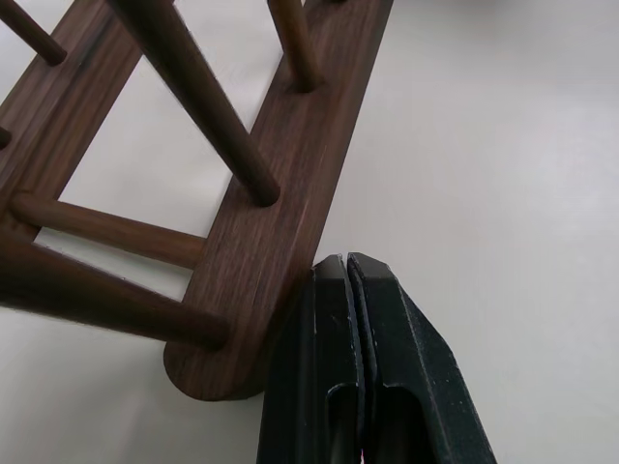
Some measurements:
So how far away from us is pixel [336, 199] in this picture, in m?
0.116 m
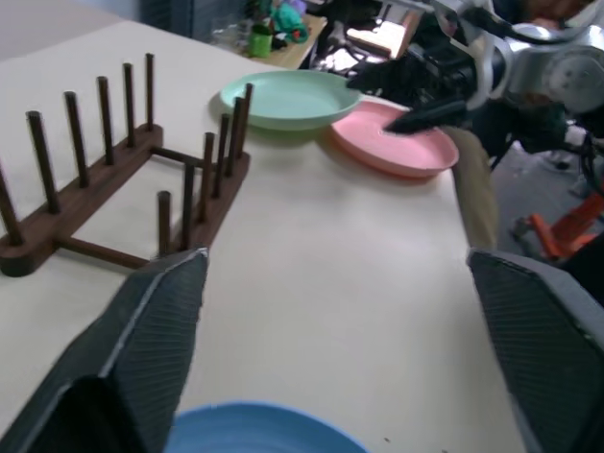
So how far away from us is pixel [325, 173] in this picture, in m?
0.447 m
